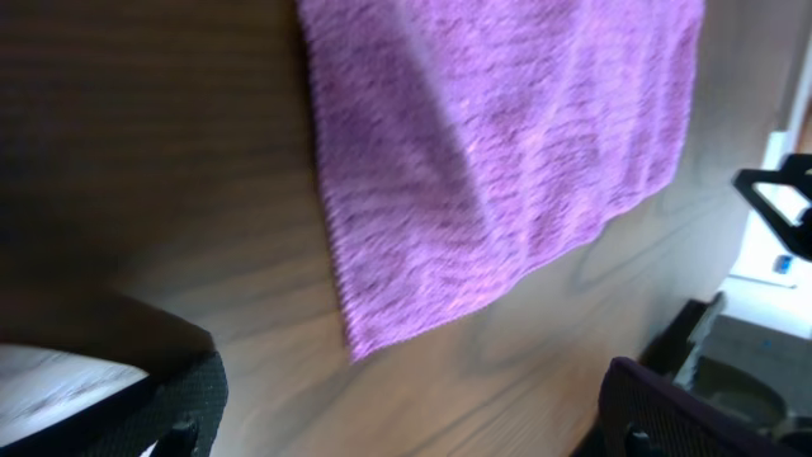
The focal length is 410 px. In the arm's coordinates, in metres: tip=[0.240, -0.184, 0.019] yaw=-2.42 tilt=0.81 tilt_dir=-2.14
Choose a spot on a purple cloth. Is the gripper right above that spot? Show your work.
Purple cloth: at (503, 105)
Spot straight below the gripper: (325, 326)
Offset right in the image ~ 0.070 m
Offset up in the image ~ 0.063 m
Image right, in the arm's axes = (cos(yaw), sin(yaw)) = (cos(-2.42), sin(-2.42)) = (-0.751, -0.661)
Image up, in the arm's axes = (-sin(yaw), cos(yaw)) = (0.661, -0.751)
Move = offset right * image right + offset up * image up = 0.070 * (-0.751, -0.661) + 0.063 * (0.661, -0.751) = (-0.011, -0.094) m
Target = tip + move = (0.240, -0.184) + (-0.011, -0.094) = (0.229, -0.278) m
Length of the move = sqrt((-0.011)**2 + (-0.094)**2) = 0.095 m
Lined up (within 0.02 m)? 0.095 >= 0.02, so no
